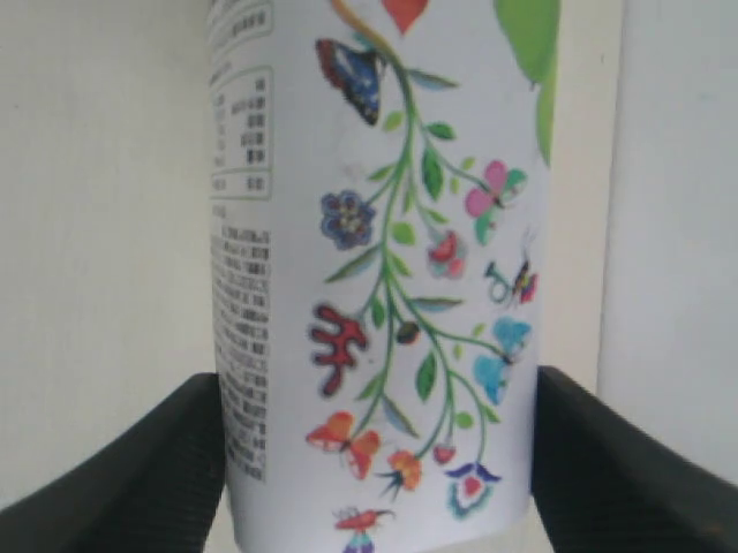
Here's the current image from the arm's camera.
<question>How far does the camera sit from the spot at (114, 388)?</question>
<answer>198 mm.</answer>
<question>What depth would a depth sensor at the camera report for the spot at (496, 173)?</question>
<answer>89 mm.</answer>
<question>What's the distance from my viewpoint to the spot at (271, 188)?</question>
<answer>83 mm.</answer>
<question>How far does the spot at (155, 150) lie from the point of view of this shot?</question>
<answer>199 mm.</answer>
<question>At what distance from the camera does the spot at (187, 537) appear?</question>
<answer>95 mm.</answer>
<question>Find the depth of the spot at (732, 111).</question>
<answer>253 mm.</answer>
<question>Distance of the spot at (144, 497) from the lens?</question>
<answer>78 mm.</answer>
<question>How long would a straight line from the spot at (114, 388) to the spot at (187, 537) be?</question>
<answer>119 mm.</answer>
